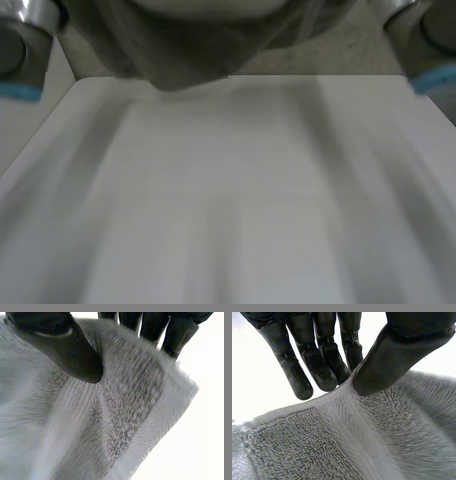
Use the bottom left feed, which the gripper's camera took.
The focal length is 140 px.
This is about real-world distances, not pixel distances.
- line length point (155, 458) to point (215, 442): 196mm.
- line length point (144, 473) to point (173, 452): 115mm.
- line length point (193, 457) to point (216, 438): 95mm.
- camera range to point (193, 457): 440mm.
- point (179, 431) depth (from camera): 460mm.
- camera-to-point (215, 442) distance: 434mm.
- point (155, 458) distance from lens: 448mm.
